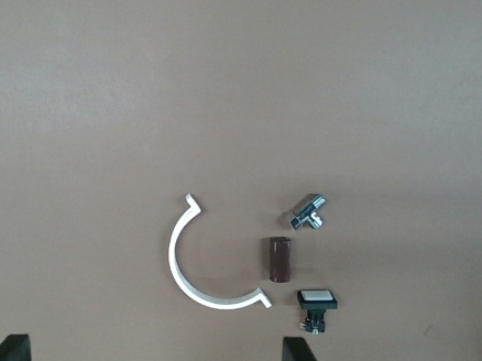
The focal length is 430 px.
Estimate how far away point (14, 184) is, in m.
0.628
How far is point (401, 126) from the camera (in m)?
0.591
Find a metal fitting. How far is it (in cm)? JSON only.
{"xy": [309, 210], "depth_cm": 59.6}
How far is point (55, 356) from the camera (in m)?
0.669
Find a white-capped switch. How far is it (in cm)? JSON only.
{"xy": [316, 302], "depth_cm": 60.5}
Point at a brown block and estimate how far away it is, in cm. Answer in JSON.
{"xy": [281, 259], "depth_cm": 60.1}
